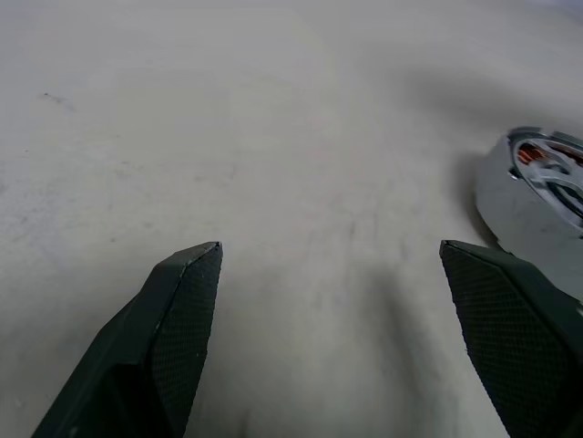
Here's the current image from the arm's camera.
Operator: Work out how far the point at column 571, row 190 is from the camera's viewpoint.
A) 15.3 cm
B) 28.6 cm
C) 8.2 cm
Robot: A) 15.3 cm
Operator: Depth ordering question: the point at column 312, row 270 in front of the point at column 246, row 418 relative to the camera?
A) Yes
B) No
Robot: B) No
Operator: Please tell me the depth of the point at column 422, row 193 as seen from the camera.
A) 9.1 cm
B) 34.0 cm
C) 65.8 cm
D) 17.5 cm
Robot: D) 17.5 cm
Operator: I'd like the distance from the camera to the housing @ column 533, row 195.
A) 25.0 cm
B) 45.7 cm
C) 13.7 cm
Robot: C) 13.7 cm
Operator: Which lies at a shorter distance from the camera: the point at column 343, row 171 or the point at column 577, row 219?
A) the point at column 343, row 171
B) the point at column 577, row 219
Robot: B) the point at column 577, row 219
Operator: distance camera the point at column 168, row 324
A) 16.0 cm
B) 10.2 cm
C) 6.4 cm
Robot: C) 6.4 cm
